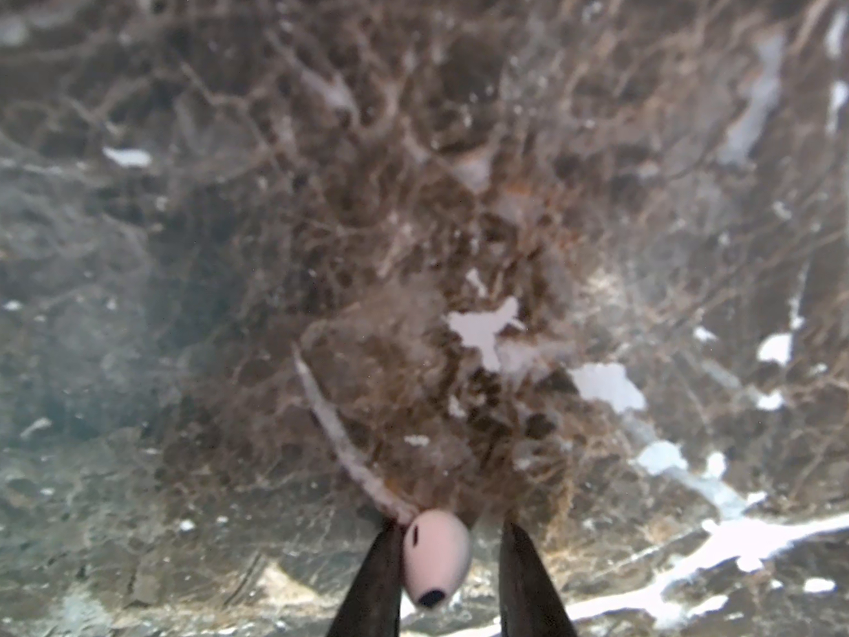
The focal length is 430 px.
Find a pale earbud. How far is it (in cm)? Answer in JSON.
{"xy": [437, 535], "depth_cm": 8.4}
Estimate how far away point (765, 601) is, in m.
0.10
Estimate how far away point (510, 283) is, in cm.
7.0
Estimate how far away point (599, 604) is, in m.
0.10
